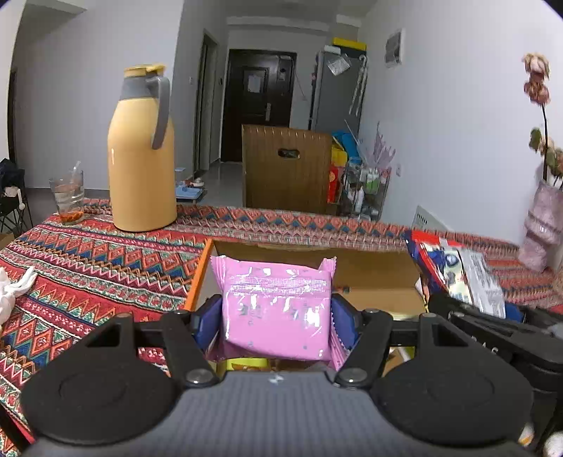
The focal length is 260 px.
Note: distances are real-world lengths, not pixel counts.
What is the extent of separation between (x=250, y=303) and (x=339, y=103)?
2947 millimetres

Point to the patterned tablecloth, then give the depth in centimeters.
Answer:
[88,260], 34.2 centimeters

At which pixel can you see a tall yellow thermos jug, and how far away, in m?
[141,165], 0.400 m

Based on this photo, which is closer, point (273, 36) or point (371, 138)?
point (371, 138)

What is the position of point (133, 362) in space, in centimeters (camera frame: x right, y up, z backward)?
(-3.9, -3.5, -5.8)

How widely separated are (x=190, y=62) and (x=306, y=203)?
2.460 meters

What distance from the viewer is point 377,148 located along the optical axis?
6.941 feet

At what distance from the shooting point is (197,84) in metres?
2.809

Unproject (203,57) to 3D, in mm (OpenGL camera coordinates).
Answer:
(-999, 2408, -2884)

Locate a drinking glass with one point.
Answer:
[69,197]

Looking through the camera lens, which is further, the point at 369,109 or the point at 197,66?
the point at 197,66

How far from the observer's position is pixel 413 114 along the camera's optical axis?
57.94 inches

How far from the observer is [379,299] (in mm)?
342

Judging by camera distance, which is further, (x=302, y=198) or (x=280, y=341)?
(x=302, y=198)

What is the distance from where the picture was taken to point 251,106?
4231 mm

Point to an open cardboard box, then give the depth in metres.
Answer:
(373,278), 0.352 metres

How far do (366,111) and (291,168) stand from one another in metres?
1.934

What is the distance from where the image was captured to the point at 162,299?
0.979 ft

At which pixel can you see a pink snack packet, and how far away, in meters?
(276, 309), 0.136 meters

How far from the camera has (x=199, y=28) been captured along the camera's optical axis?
2.307 metres

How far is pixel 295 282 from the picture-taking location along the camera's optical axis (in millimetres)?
147

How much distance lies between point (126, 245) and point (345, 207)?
6.063 ft
